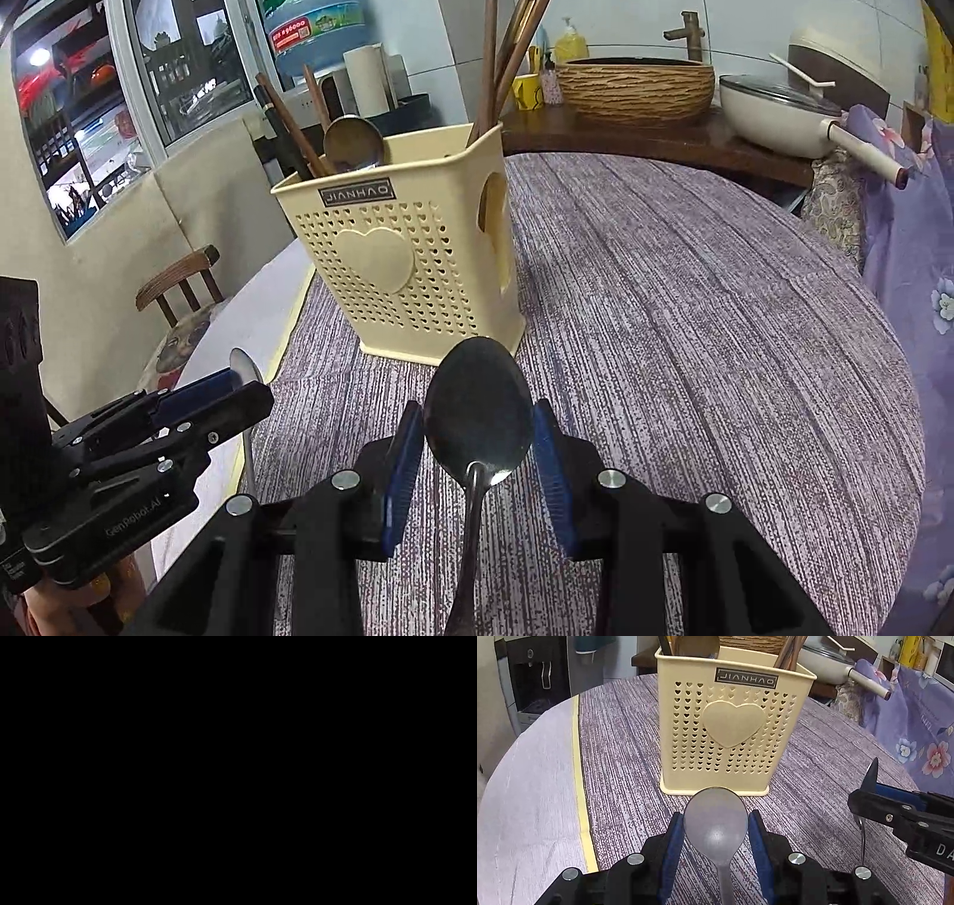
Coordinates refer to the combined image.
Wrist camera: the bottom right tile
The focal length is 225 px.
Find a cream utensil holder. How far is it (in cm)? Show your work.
Position in the image: (734, 722)
Opposite edges: (659, 720), (796, 721)
Size in pixels = √((796 − 659)² + (721 − 720)²) = 137 px
True size ≈ 12.9 cm
Depth = focal length × true size / size in pixels = 225 × 12.9 / 137 = 21.2 cm
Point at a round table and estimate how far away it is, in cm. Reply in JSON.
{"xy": [532, 792], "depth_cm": 21.1}
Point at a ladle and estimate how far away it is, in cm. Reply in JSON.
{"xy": [698, 640], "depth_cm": 19.5}
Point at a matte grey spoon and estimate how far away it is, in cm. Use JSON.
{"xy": [717, 828], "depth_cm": 12.1}
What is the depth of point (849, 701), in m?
0.759
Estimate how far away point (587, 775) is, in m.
0.253
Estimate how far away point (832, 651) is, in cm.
72.6
